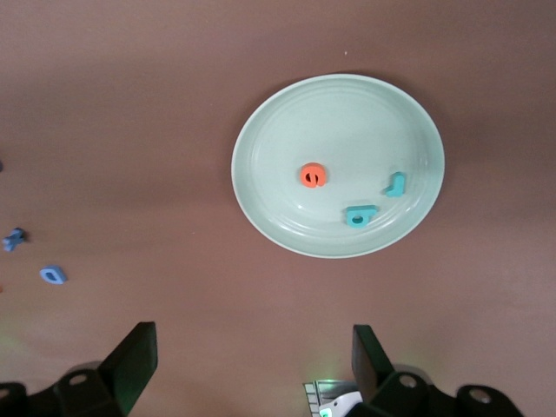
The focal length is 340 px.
- Give the depth of the point at column 196, row 288 relative to the camera. Roughly is fine. Don't use digits.
- Forty-eight centimetres.
- Is it the case that the point at column 166, row 201 is closer to the camera than the point at column 513, row 82?
- No.
- Judge whether the point at column 222, row 289 lies more than 70 centimetres away from the camera.
- No.
